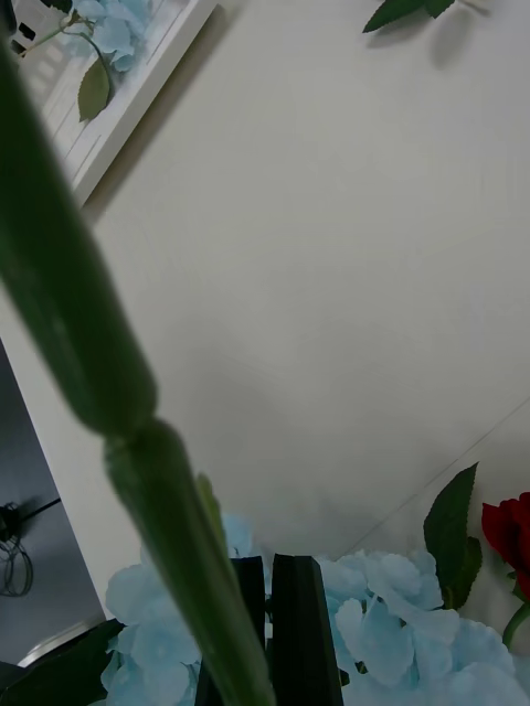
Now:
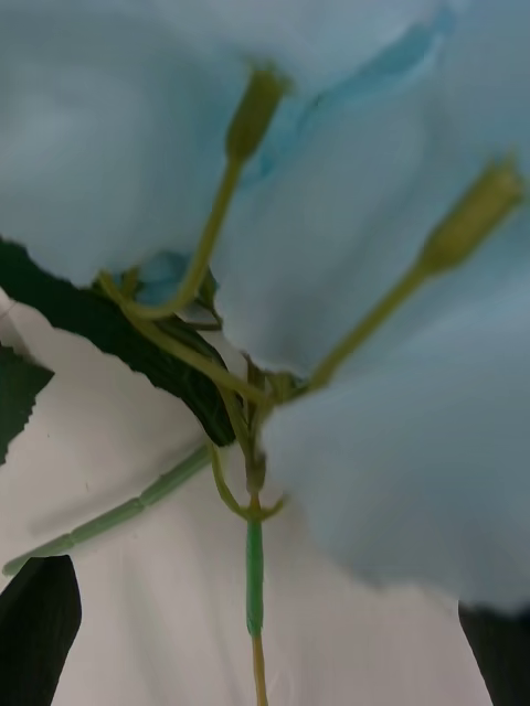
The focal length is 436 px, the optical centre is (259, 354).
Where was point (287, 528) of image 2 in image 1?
out of view
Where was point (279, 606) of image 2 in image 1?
out of view
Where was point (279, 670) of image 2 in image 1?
out of view
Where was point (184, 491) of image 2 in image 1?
out of view
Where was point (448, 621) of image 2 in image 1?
out of view
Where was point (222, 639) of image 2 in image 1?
out of view
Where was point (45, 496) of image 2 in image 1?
out of view
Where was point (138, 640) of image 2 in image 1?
out of view
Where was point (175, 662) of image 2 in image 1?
out of view
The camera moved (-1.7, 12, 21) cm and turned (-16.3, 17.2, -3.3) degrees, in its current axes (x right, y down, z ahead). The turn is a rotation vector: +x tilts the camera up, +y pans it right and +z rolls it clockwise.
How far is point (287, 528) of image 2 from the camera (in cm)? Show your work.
Match in image 1: out of view, so can't triangulate
Depth by eye ≈ 13.8 cm
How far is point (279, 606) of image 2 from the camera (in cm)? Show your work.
Match in image 1: out of view, so can't triangulate
Depth by eye ≈ 14.0 cm
